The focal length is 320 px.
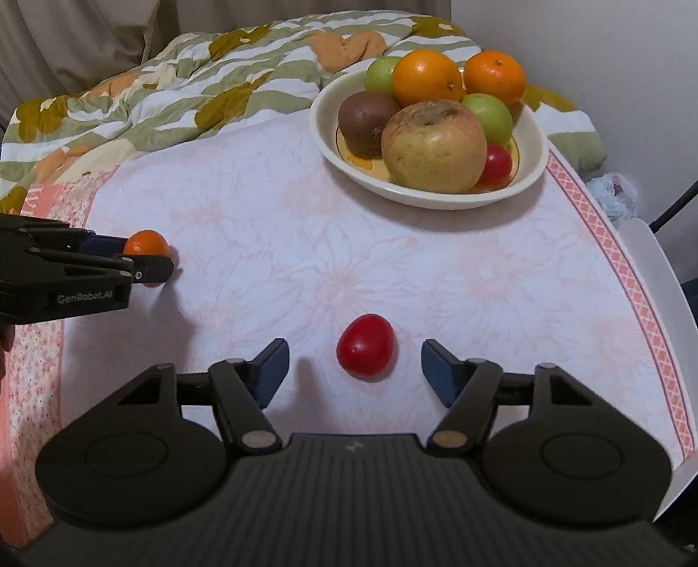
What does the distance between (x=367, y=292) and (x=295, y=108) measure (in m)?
0.505

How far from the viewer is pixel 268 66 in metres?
0.702

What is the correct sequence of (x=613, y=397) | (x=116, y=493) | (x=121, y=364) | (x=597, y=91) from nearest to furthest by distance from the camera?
(x=116, y=493), (x=613, y=397), (x=121, y=364), (x=597, y=91)

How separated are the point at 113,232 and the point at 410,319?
0.273 meters

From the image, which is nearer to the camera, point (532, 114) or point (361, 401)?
point (361, 401)

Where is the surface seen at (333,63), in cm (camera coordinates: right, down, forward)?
(-4.7, -50.4, 68.7)

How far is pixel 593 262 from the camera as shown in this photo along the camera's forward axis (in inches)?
7.92

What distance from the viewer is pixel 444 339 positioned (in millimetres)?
186

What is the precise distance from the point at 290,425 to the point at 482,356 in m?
0.118

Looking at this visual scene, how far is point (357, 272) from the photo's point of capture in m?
0.211

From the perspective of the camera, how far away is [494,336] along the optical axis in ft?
0.603

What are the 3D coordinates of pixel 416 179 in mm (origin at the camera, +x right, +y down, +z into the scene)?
(39, -54, 194)

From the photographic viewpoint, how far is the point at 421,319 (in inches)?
7.60

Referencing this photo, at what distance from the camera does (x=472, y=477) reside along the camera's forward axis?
45 millimetres

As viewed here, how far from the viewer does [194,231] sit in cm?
23.6

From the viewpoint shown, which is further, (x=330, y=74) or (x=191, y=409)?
(x=330, y=74)

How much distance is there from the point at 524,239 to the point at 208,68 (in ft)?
3.171

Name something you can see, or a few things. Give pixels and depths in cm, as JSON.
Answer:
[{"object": "tomato", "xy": [366, 345], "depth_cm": 16.5}, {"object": "bowl", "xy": [419, 196], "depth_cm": 19.5}]
